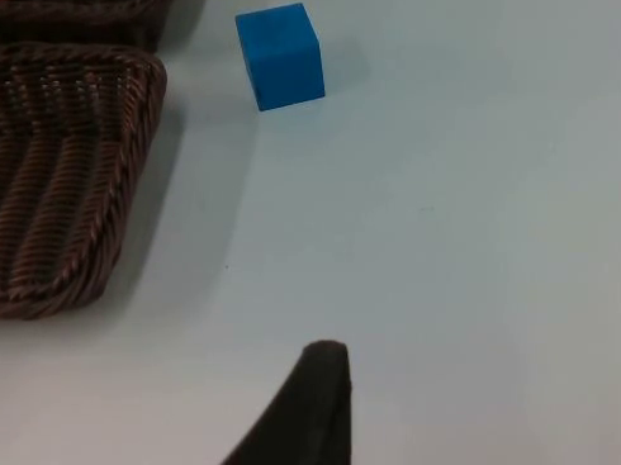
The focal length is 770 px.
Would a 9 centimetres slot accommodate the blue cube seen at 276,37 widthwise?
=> Yes.
